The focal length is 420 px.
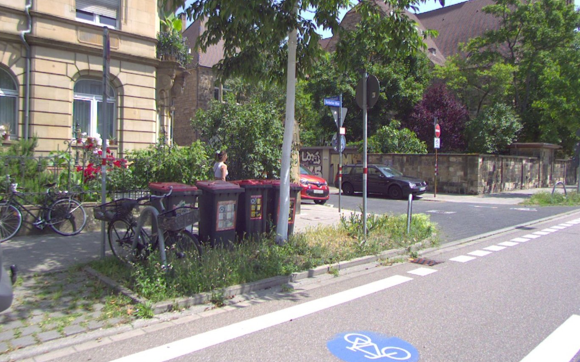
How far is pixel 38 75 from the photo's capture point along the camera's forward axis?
1169 cm

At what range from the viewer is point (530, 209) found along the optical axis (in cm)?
1513

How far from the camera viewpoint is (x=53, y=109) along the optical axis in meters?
12.0

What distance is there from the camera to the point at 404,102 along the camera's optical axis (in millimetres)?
27392

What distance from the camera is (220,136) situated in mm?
11138

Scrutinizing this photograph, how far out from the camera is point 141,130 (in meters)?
14.2

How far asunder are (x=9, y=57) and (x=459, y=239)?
12.6m

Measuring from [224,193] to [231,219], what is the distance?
44 cm

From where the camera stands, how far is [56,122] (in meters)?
12.1

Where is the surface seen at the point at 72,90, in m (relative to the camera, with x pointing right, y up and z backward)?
(-6.99, 2.79, -12.76)

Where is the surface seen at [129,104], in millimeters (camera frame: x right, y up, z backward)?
(-5510, 2517, -13780)

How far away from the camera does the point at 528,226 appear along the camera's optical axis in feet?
36.3

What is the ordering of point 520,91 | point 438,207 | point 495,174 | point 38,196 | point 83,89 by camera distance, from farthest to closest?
point 520,91 > point 495,174 > point 438,207 > point 83,89 > point 38,196

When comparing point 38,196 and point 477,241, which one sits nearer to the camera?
point 38,196

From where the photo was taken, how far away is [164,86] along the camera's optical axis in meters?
14.8

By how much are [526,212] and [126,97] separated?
13395 mm

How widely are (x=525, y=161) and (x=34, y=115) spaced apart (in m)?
24.3

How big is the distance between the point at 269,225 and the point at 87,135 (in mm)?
8685

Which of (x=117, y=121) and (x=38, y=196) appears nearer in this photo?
(x=38, y=196)

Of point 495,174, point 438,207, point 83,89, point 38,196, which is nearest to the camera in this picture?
point 38,196

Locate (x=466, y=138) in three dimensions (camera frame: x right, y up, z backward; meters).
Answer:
(11.62, 2.76, -29.16)

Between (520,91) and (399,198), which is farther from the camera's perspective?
(520,91)

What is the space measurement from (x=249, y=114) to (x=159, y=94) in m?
6.01
